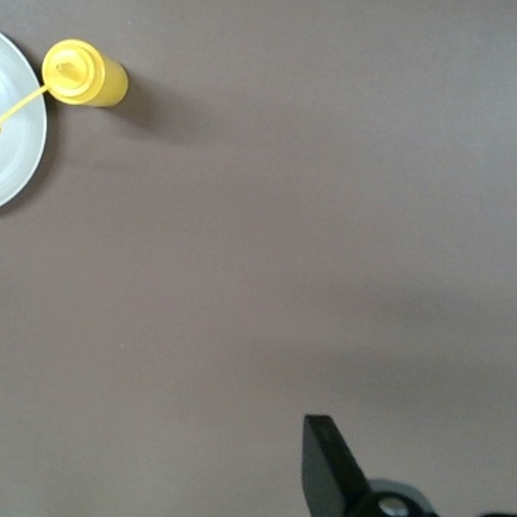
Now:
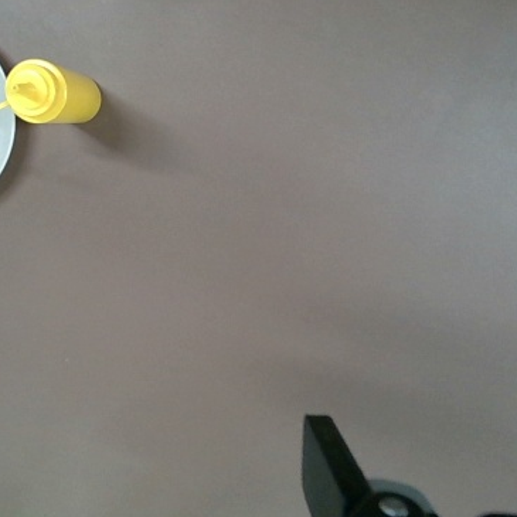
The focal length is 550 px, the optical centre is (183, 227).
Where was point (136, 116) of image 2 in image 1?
[165, 93]
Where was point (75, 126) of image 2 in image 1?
[105, 110]
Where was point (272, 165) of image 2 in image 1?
[306, 124]
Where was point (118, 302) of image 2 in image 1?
[167, 281]
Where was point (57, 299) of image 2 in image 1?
[105, 286]
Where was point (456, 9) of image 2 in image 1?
out of view
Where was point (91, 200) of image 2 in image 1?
[128, 182]
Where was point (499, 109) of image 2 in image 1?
out of view
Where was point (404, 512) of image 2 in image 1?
on the gripper
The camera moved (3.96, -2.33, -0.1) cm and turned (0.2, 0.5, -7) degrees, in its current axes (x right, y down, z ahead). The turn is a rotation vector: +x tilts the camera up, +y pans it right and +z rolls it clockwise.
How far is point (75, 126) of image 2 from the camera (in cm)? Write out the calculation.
In image 1: (105, 110)
Lens distortion: small
With the camera's turn undone = (105, 110) rotated by (-0.2, -0.5, 7) degrees = (115, 103)
Shift in x = 115 - 75 = 40 px
Pixels from centre = 115 - 183 = -68 px
Depth = (focal length × move right - pixels from centre × move ahead) / shift = (550 × 3.96 - (-68) × (-0.1)) / 40 = (2178 - 6.8) / 40 = 2171.2 / 40 = 54.3 cm
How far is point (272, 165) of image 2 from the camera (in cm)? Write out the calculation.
In image 1: (306, 124)
Lens distortion: small
With the camera's turn undone = (306, 124) rotated by (-0.2, -0.5, 7) degrees = (312, 142)
Shift in x = 312 - 272 = 40 px
Pixels from centre = 312 - 183 = 129 px
Depth = (focal length × move right - pixels from centre × move ahead) / shift = (550 × 3.96 - 129 × (-0.1)) / 40 = (2178 - (-12.9)) / 40 = 2190.9 / 40 = 54.8 cm
